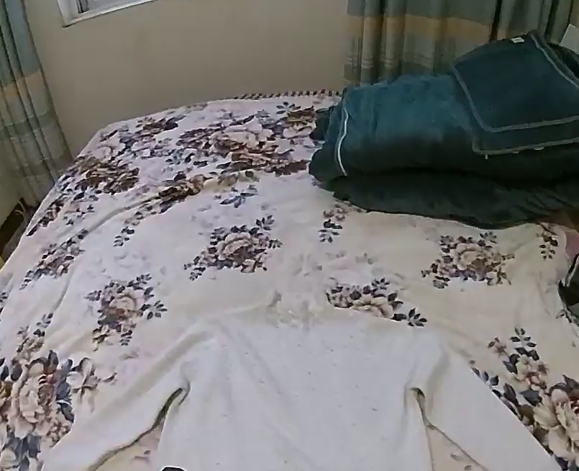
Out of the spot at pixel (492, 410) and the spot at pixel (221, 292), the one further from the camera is the spot at pixel (221, 292).
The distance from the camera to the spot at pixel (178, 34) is 1885mm.
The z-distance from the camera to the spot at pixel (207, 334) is 923mm.
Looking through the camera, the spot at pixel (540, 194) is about 999mm away.
